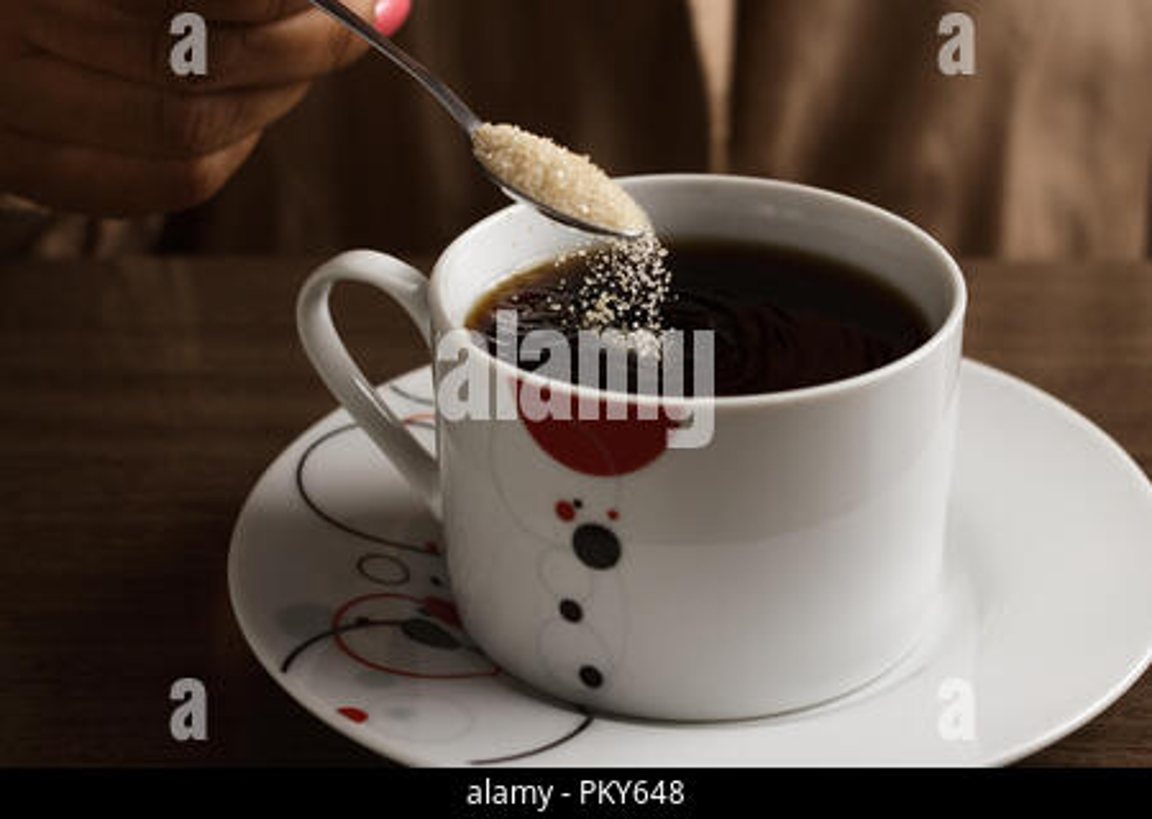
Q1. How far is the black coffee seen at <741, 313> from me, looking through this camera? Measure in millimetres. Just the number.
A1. 367

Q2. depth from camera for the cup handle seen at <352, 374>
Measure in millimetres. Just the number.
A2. 375

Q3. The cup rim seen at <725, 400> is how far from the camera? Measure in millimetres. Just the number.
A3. 316

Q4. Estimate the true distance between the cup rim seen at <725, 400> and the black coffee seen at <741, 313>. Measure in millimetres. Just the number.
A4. 53

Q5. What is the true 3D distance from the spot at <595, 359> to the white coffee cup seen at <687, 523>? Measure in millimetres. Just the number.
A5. 37

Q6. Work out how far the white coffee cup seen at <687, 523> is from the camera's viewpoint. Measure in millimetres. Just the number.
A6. 324

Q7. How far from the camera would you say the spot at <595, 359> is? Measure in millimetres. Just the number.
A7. 348

